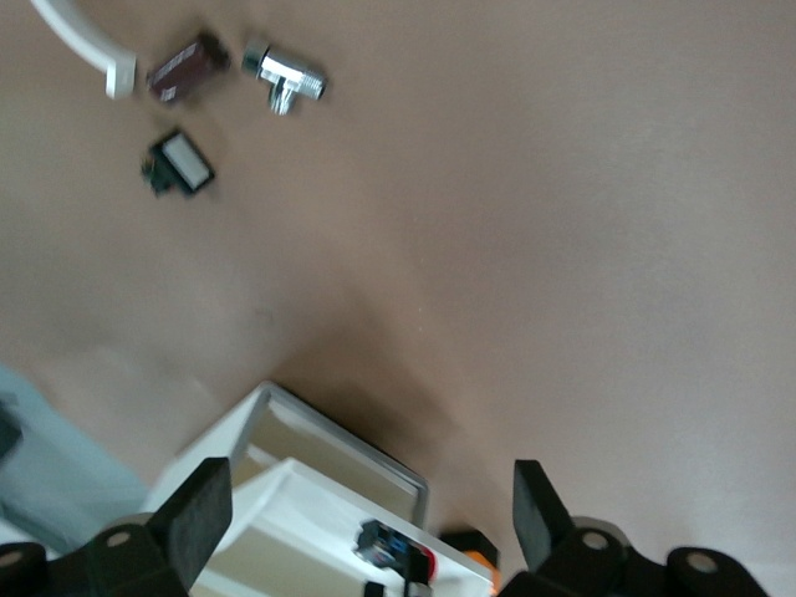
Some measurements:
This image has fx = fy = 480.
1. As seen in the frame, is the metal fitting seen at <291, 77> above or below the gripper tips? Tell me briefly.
The metal fitting seen at <291, 77> appears above the gripper tips in the frame.
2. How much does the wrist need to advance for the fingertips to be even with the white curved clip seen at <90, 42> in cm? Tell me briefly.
Roughly 22 cm.
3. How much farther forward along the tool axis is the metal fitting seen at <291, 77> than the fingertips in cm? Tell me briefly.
20 cm from the fingertips.
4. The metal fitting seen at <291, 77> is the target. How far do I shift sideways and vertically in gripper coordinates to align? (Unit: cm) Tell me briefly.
Move the gripper 7 cm left and 21 cm up.
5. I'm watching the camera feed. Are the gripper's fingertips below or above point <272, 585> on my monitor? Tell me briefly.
In the shot, the gripper's fingertips are above point <272, 585>.
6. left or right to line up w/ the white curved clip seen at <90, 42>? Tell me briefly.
Looks like left.
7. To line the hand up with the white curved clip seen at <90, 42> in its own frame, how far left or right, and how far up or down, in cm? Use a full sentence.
It's 22 cm left and 24 cm up in the gripper's frame.
